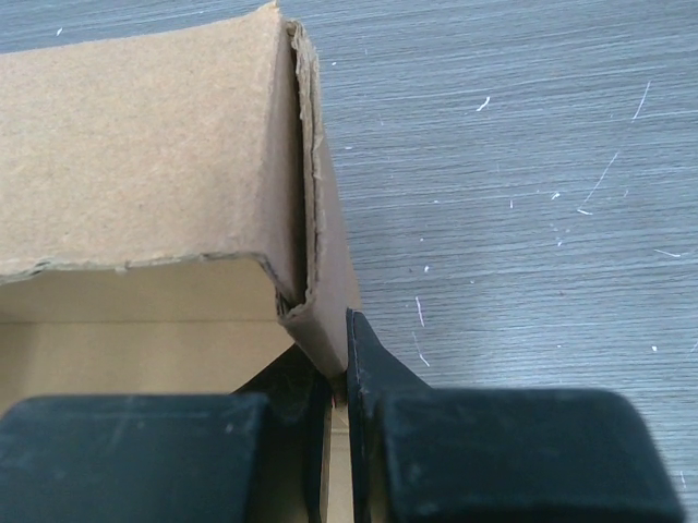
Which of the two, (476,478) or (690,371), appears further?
(690,371)

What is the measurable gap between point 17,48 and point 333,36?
24.2 centimetres

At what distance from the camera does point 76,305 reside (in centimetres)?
22.6

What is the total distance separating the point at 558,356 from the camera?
226mm

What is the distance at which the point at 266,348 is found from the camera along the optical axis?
235 mm

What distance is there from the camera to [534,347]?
22.9cm

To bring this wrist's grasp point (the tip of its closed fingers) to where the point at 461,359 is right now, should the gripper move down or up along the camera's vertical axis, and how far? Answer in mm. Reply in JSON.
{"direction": "down", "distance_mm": 32}

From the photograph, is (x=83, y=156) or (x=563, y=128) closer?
(x=83, y=156)

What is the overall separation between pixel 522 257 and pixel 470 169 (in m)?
0.061

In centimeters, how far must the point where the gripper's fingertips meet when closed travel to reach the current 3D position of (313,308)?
7.4

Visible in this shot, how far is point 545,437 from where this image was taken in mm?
32

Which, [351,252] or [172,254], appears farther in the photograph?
[351,252]

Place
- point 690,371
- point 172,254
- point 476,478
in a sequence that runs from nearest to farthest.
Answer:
point 476,478, point 172,254, point 690,371

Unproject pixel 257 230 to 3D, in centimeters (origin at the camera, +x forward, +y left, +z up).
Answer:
(6.4, 1.3, 0.5)

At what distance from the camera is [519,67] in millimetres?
270

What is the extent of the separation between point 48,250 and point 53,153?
2.1cm

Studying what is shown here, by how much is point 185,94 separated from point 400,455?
7.2 centimetres

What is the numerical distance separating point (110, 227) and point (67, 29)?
35.3 centimetres

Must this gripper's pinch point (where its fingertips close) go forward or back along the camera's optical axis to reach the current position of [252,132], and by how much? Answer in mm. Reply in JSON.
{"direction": "back", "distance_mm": 78}

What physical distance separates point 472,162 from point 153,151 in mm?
220

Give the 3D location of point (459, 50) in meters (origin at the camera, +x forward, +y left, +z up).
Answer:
(0.278, -0.076, 0.141)

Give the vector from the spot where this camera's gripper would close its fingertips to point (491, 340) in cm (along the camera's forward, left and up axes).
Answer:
(8.3, -8.3, -2.2)

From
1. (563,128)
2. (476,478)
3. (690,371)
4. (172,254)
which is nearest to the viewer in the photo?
(476,478)

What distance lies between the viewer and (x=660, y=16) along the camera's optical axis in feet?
0.875

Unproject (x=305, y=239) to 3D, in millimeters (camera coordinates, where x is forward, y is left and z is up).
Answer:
(82, 7, 5)

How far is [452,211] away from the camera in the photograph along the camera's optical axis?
0.252 meters

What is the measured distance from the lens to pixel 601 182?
0.246 metres
